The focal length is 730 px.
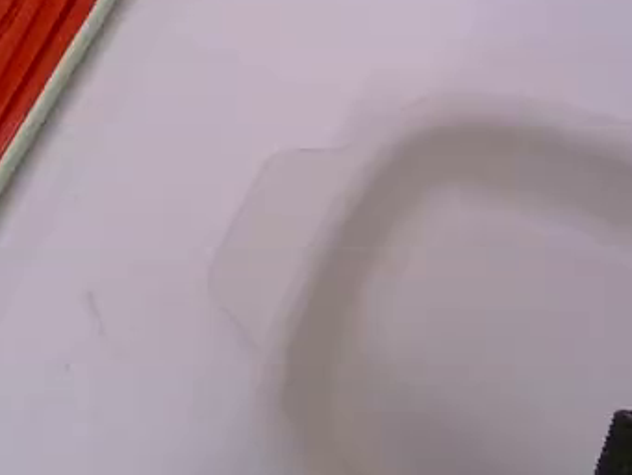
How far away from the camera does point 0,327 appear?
0.260m

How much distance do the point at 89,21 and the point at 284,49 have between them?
7.8cm

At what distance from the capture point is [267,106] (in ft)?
0.909

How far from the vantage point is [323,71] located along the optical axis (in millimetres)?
280

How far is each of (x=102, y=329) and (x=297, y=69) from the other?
4.82 inches

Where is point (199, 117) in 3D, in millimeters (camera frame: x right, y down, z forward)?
(-45, -46, 277)

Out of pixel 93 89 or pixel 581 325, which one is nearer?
pixel 581 325

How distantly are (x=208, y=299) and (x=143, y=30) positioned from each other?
0.116m

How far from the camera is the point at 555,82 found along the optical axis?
0.273 m

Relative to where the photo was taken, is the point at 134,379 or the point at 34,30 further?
the point at 34,30

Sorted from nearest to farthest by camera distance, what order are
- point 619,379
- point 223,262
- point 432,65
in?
point 223,262, point 619,379, point 432,65

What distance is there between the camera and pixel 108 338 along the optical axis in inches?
10.11

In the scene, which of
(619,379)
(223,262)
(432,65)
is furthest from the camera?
(432,65)

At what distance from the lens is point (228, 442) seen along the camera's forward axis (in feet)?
0.805

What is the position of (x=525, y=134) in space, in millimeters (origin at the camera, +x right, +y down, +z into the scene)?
(65, -33, 233)

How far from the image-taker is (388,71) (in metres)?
0.278

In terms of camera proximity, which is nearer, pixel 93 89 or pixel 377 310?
pixel 377 310

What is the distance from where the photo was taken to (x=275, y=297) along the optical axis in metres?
0.214

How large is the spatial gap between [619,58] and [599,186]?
6.3 centimetres

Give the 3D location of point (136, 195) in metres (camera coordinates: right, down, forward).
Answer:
(-0.068, -0.016, 0.270)

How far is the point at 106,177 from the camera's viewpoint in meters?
0.273

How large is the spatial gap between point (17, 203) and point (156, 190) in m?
0.055
